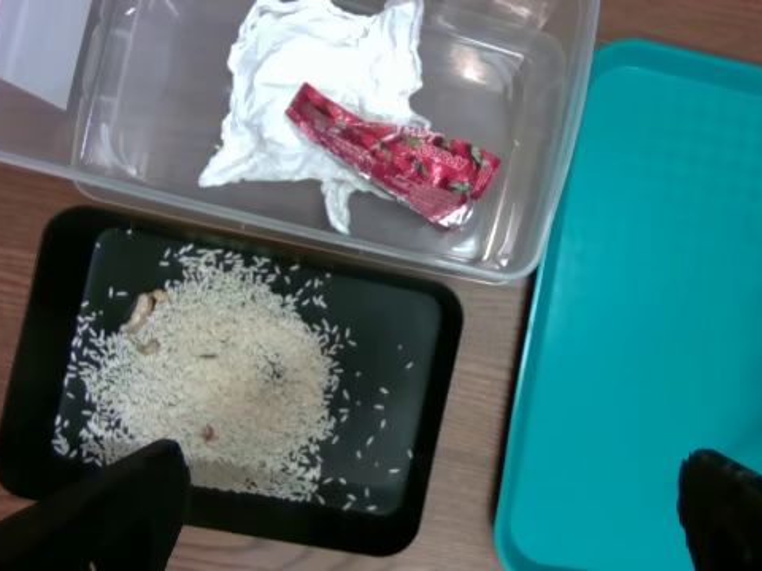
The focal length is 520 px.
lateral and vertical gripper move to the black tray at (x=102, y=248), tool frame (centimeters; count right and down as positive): (-23.2, 6.0)
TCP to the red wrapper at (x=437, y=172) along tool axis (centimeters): 26.6
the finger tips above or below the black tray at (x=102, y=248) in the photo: below
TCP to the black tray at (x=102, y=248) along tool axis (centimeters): 26.0
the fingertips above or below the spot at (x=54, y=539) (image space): above
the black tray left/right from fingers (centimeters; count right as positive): -23.2
